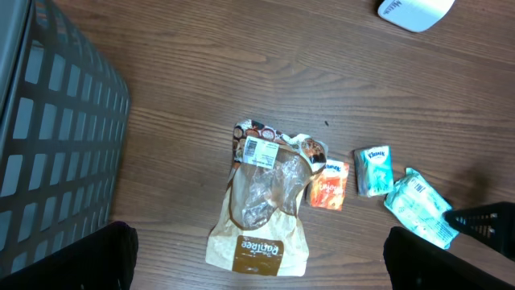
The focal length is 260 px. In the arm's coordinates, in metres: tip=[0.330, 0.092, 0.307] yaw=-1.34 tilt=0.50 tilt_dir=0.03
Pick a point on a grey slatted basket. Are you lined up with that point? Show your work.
Grey slatted basket: pixel (65, 99)
Going straight down, the gripper lands at: (236, 175)
Gap right in the image ≈ -0.142 m
Gap up in the image ≈ 0.074 m
Image right, in the arm's axes = (cos(yaw), sin(yaw)) = (cos(-1.34), sin(-1.34)) = (0.229, -0.973)
Image up, in the arm's axes = (-sin(yaw), cos(yaw)) = (0.973, 0.229)
Move = gap right · image right + gap up · image up = -0.142 · (0.229, -0.973) + 0.074 · (0.973, 0.229) = (0.039, 0.155) m
New position = tip + move = (0.330, 0.092) + (0.039, 0.155) = (0.369, 0.247) m
Length of the move = √(0.039² + 0.155²) = 0.160 m
Lined up (within 0.02 m)? 0.160 ≥ 0.02, so no
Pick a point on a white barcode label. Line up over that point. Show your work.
White barcode label: pixel (260, 151)
Going straight down, the gripper lands at: (236, 175)
Gap right in the image ≈ 0.034 m
Gap up in the image ≈ 0.035 m
Image right, in the arm's axes = (cos(yaw), sin(yaw)) = (cos(-1.34), sin(-1.34)) = (0.229, -0.973)
Image up, in the arm's axes = (-sin(yaw), cos(yaw)) = (0.973, 0.229)
Move = gap right · image right + gap up · image up = 0.034 · (0.229, -0.973) + 0.035 · (0.973, 0.229) = (0.042, -0.025) m
New position = tip + move = (0.330, 0.092) + (0.042, -0.025) = (0.372, 0.067) m
Length of the move = √(0.042² + (-0.025)²) = 0.049 m
Lined up before the move (within 0.02 m)? 0.049 ≥ 0.02, so no
